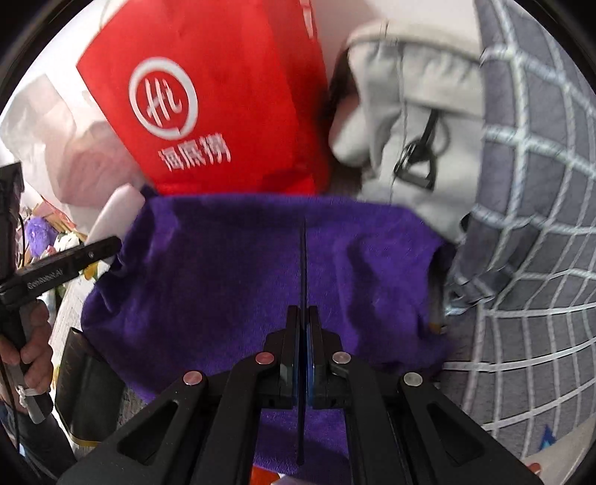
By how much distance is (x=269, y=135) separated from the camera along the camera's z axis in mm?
160

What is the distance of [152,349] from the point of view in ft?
0.588

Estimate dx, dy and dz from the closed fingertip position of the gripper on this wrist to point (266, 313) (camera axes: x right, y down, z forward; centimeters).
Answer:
(-3.0, 1.2, 5.3)

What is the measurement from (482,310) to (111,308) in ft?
1.201

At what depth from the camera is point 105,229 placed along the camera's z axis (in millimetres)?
158

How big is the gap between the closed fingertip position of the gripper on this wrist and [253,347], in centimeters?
6.6

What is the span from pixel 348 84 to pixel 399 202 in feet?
0.378

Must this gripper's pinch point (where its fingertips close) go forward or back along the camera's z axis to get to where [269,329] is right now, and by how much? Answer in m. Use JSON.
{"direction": "forward", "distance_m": 0.045}

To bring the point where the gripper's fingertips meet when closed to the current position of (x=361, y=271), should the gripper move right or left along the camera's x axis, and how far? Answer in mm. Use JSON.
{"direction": "right", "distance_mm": 42}

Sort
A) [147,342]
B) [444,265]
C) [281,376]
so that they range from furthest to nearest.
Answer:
[147,342] → [444,265] → [281,376]

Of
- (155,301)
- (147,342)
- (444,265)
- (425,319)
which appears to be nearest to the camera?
(425,319)

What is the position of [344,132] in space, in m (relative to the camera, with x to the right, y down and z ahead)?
(0.035, -0.101, 0.172)

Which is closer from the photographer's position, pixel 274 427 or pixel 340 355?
pixel 340 355

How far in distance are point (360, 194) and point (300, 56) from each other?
0.488 ft

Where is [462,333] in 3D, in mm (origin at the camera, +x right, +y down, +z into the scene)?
(102, 51, 115)

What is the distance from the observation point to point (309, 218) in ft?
0.658

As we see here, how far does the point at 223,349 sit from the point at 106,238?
5.96 inches

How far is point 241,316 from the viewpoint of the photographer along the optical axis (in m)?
0.185

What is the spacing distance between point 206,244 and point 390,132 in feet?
0.686

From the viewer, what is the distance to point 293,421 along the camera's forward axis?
130 millimetres

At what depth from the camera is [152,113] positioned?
5.85 inches

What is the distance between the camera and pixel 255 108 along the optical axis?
14.1 cm

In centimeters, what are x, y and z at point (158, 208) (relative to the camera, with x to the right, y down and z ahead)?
(-19.3, -6.0, 25.9)

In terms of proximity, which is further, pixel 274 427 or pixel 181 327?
pixel 181 327

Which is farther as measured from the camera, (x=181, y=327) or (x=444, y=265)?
(x=181, y=327)

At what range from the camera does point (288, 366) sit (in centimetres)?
7.3

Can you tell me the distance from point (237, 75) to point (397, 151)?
129 mm
